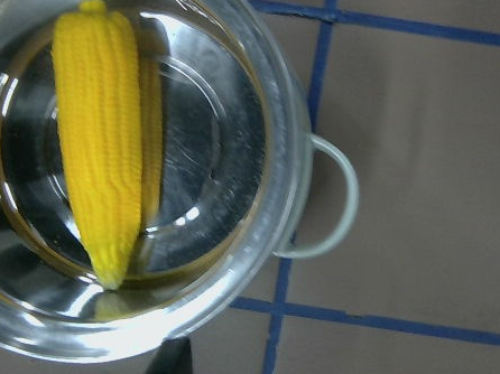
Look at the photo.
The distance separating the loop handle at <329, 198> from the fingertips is 0.25 m.
